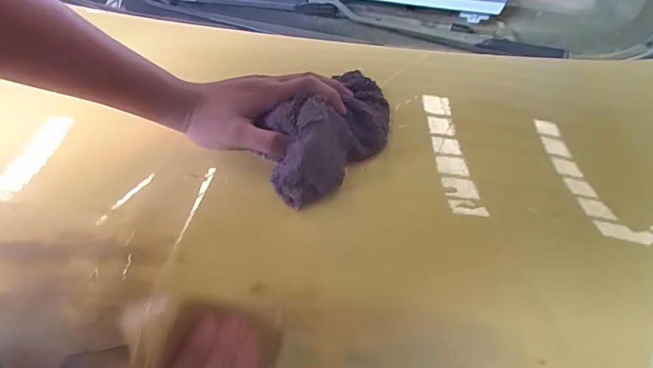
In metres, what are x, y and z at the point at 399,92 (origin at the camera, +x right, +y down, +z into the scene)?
(0.096, -0.119, 0.566)

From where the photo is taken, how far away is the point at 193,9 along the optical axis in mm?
773

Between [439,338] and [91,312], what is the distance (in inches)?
10.51

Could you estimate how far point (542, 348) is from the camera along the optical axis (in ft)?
1.093

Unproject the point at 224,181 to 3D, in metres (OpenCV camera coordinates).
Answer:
(-0.093, -0.002, 0.391)

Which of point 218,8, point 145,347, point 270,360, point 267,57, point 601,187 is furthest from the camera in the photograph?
point 218,8

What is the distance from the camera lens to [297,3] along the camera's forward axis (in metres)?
0.730

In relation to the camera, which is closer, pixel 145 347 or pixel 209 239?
pixel 145 347

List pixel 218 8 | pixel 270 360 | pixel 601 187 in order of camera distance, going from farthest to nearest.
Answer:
pixel 218 8 → pixel 601 187 → pixel 270 360

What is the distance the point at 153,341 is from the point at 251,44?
0.469 meters

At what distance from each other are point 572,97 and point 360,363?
49.3cm

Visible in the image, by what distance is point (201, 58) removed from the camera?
65.5cm

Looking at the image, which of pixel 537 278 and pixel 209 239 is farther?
pixel 537 278

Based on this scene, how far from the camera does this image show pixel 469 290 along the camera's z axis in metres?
0.370

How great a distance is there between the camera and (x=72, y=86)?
0.361 metres

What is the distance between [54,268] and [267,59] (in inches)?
15.65

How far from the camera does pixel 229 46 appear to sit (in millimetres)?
637

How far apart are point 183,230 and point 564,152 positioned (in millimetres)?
492

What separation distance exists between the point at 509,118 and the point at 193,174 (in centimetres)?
42.3

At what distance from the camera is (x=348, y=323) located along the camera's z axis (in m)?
0.333

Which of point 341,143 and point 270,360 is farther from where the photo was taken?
point 341,143

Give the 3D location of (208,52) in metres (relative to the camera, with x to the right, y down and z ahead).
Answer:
(-0.180, -0.200, 0.650)

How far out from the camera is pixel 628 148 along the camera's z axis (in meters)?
0.562
